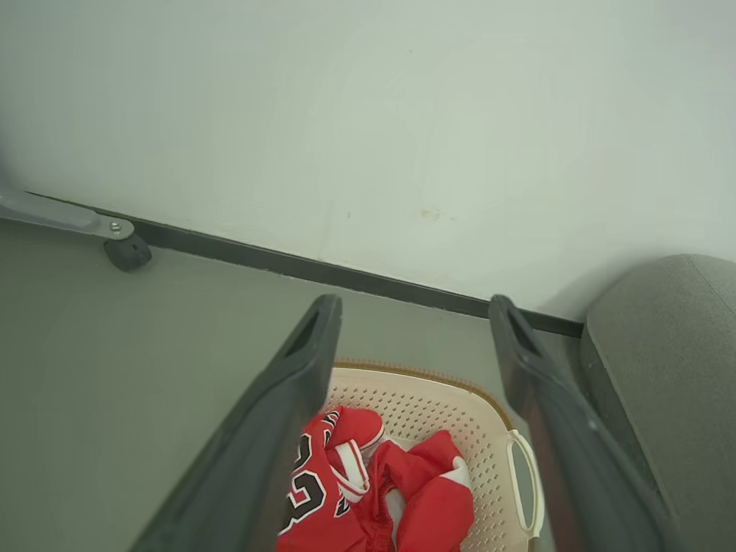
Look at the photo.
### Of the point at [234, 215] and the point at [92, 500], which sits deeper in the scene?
Given the point at [234, 215] and the point at [92, 500], the farther one from the lens is the point at [234, 215].

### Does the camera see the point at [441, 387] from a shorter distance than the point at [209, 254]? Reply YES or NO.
YES

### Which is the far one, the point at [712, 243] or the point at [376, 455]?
Of the pair the point at [712, 243] and the point at [376, 455], the one farther out is the point at [712, 243].

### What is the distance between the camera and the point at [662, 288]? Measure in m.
The point at [662, 288] sits 0.540 m from the camera.

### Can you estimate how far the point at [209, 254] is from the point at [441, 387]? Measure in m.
In the real scene, the point at [441, 387] and the point at [209, 254] are separated by 0.457 m, point to point.

